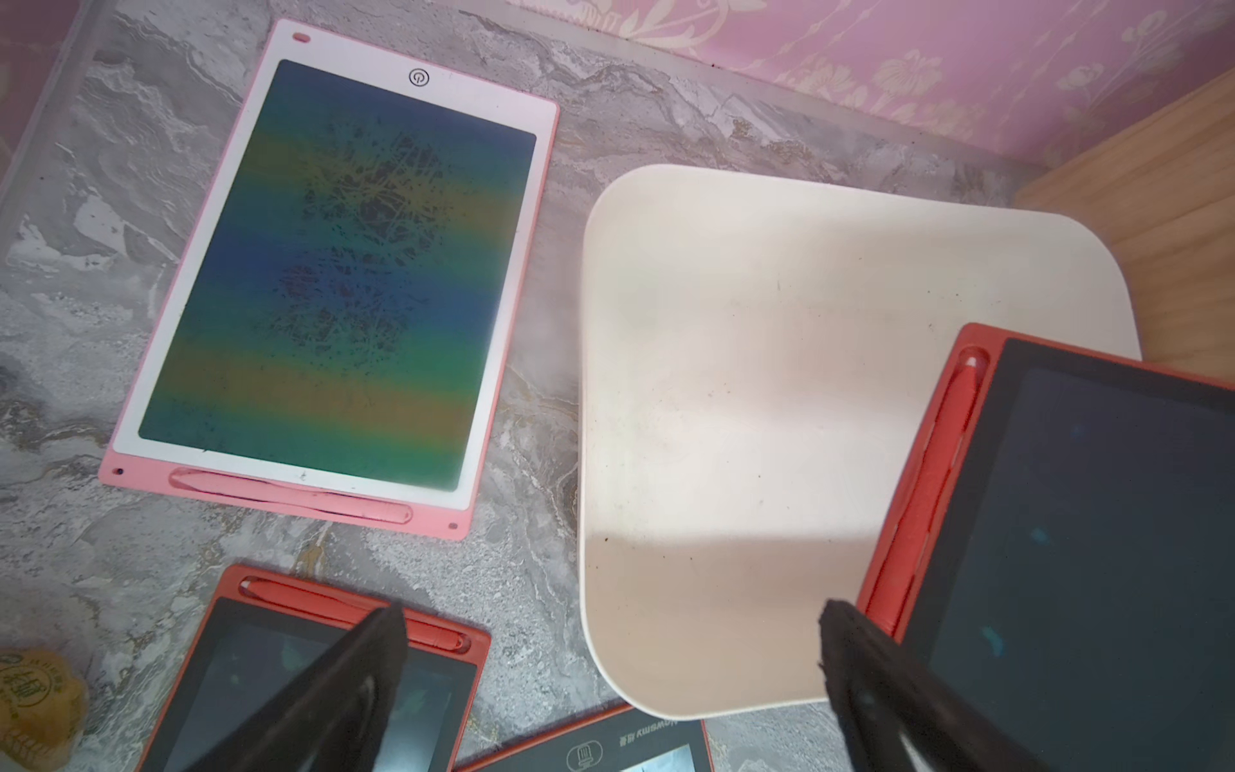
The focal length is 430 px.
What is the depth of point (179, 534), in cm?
23.0
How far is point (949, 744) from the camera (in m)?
0.061
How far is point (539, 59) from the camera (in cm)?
32.2
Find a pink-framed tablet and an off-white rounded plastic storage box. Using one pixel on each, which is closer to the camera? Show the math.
Pink-framed tablet: pixel (319, 379), depth ≈ 25.2 cm
Off-white rounded plastic storage box: pixel (778, 301), depth ≈ 31.9 cm
Compare the depths: 25.2 < 31.9
Closer to the camera: pink-framed tablet
